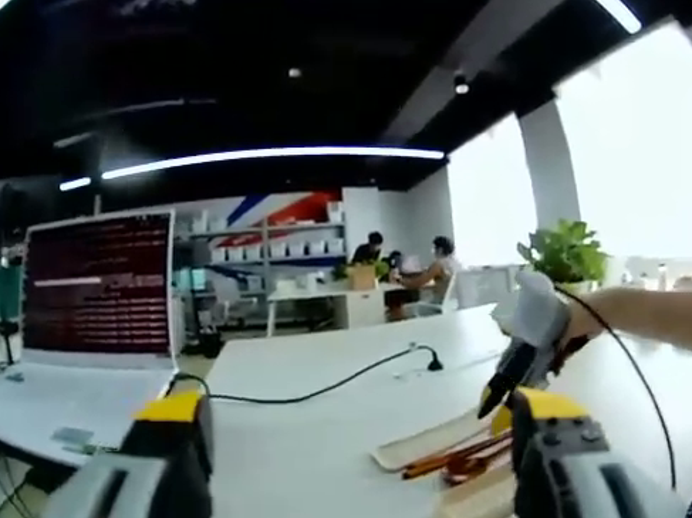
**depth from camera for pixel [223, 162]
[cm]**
434cm

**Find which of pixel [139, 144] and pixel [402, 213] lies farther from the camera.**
pixel [402, 213]

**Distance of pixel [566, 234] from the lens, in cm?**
86cm

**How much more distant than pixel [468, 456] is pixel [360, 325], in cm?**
273cm

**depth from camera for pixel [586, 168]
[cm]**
198cm

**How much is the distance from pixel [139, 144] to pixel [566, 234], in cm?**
447cm

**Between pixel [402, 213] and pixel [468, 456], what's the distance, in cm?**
556cm

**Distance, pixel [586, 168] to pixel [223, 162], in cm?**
485cm

